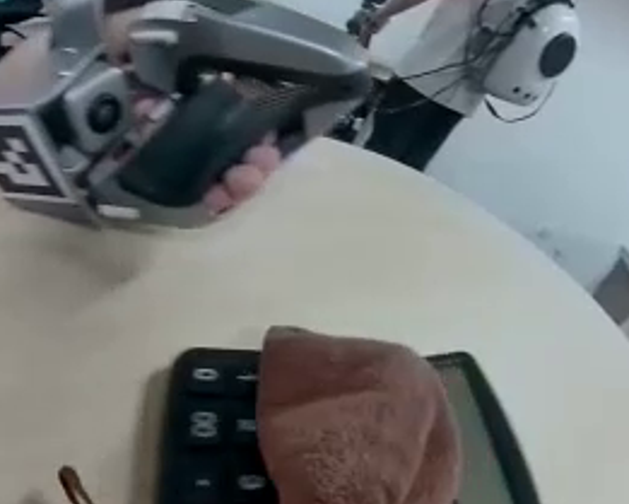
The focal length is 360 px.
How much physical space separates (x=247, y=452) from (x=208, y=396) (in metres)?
0.027

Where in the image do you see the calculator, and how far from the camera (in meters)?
[478,452], 0.128 meters

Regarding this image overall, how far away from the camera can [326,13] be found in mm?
3081

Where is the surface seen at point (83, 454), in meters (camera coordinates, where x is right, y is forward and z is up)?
(-0.093, 0.114, -0.073)

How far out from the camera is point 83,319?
0.520 ft

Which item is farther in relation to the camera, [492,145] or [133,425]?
[492,145]

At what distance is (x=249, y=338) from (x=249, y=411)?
0.062m

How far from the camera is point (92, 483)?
4.21 inches

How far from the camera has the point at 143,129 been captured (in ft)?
0.633

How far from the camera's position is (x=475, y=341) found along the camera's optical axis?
0.290 metres

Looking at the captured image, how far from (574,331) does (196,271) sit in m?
0.469

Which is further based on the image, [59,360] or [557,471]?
[557,471]

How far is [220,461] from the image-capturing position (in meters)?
0.111

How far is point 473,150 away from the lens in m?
2.825

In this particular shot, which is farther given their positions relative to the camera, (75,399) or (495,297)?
(495,297)

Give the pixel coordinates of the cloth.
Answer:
[341, 452]

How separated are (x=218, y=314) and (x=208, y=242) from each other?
6.0 centimetres

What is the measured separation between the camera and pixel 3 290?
0.153 meters

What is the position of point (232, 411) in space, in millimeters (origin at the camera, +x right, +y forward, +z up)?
(-32, 126, -59)
